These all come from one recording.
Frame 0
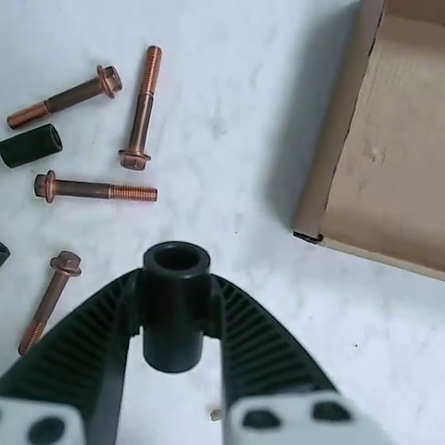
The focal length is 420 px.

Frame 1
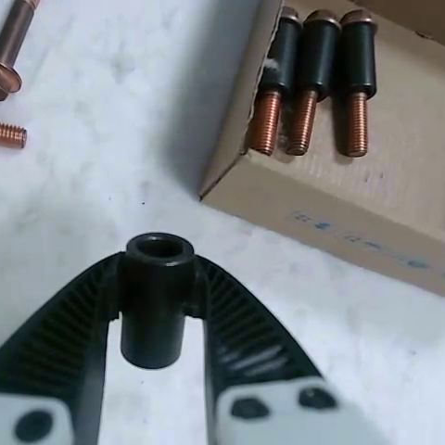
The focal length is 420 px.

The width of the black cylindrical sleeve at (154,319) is 18 mm.
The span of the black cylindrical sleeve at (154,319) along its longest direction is 42 mm.
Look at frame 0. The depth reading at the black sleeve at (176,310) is 122 mm.
